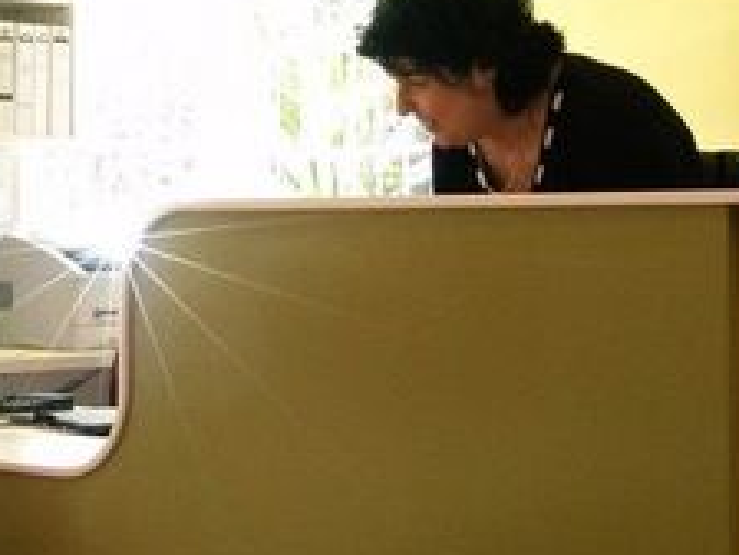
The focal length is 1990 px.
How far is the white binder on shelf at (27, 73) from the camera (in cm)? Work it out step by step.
Endpoints: (30, 25), (29, 136)
Real size: about 29.0 cm
Size in the image = sqrt((30 - 29)^2 + (136 - 25)^2) = 111 px
Depth = focal length * real size / size in the image = 1990 * 29.0 / 111 = 519.9 cm
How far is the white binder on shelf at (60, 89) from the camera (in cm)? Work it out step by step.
Endpoints: (60, 27), (58, 139)
Real size: about 29.8 cm
Size in the image = sqrt((60 - 58)^2 + (139 - 27)^2) = 112 px
Depth = focal length * real size / size in the image = 1990 * 29.8 / 112 = 529.5 cm
